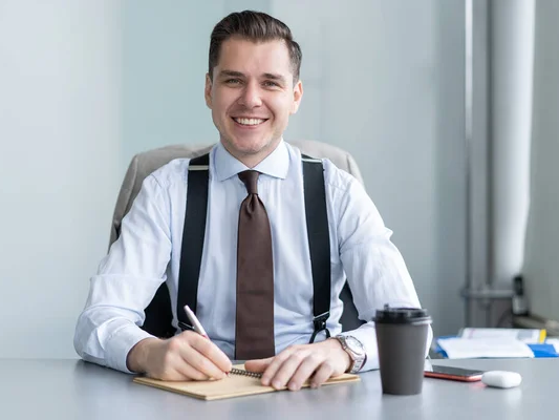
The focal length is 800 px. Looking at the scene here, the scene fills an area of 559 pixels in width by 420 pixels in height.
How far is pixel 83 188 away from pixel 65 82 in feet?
1.39

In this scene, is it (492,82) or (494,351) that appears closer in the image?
(494,351)

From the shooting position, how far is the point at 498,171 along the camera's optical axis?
130 inches

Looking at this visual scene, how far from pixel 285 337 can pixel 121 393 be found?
653mm

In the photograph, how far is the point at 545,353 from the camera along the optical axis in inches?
66.7

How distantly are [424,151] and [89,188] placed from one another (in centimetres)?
140

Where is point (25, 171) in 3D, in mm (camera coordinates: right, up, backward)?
(-996, 150, -3135)

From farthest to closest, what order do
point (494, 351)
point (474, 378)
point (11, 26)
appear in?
point (11, 26)
point (494, 351)
point (474, 378)

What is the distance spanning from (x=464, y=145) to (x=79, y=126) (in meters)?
1.60

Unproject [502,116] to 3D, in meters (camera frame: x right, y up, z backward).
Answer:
(0.92, 0.39, -3.29)

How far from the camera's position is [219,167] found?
69.5 inches

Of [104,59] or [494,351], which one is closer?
[494,351]

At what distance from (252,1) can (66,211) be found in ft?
3.78

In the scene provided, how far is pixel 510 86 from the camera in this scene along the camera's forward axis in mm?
3256

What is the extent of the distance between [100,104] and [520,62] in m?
1.71

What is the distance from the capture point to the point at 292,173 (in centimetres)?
179

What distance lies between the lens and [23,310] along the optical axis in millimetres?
3143

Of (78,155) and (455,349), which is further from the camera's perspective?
(78,155)

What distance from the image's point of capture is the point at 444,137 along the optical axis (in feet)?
11.1

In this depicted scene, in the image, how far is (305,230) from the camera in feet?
5.63

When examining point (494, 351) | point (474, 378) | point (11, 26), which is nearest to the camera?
point (474, 378)

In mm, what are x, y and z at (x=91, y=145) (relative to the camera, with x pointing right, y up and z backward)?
(-749, 257, -3184)

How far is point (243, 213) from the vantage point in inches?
64.8
